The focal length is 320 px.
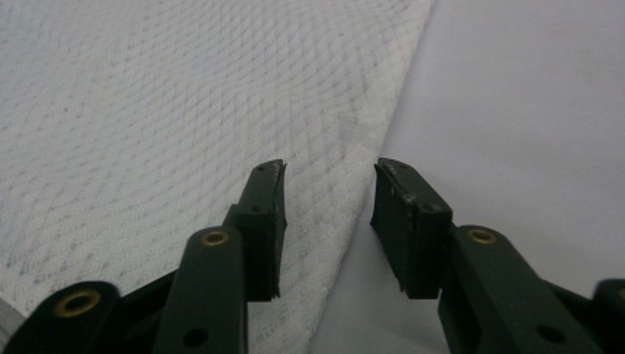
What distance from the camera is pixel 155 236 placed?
0.115 meters

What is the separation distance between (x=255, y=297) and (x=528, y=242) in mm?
113

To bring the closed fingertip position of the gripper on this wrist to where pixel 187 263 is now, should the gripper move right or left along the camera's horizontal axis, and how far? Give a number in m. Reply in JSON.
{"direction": "left", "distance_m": 0.033}

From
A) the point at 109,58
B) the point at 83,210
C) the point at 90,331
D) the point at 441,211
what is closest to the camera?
the point at 90,331

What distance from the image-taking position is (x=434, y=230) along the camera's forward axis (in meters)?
0.075

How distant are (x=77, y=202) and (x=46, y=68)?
119 millimetres

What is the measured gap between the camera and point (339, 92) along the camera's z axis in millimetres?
162

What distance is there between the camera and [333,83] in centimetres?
16.5

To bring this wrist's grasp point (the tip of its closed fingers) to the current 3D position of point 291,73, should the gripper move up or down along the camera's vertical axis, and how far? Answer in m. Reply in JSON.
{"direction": "up", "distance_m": 0.064}

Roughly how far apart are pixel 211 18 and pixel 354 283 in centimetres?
17.8

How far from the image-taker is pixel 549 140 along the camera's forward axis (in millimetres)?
149

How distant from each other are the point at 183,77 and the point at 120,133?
45 mm

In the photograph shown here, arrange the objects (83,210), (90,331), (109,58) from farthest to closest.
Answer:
(109,58) → (83,210) → (90,331)

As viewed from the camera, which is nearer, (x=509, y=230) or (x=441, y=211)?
(x=441, y=211)

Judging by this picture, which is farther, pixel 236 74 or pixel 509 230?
pixel 236 74

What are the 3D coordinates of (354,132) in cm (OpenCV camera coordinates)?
(1.9, -2.0, 14.2)

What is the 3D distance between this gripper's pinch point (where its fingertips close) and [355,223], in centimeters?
1.2

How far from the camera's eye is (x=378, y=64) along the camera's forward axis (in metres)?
0.168

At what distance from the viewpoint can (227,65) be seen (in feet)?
0.584

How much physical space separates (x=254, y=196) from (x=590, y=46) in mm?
193

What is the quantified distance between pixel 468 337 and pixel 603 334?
0.024m

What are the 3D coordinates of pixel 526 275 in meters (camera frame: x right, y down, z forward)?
(0.041, 0.018, 0.060)

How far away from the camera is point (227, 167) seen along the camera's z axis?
0.446 feet

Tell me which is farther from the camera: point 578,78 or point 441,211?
point 578,78

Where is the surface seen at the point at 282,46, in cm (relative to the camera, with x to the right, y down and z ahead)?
(-1.6, -7.4, 18.0)

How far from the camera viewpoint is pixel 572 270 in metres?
0.122

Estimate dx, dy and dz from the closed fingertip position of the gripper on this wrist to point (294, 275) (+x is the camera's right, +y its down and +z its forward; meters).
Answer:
(-0.014, 0.023, -0.011)
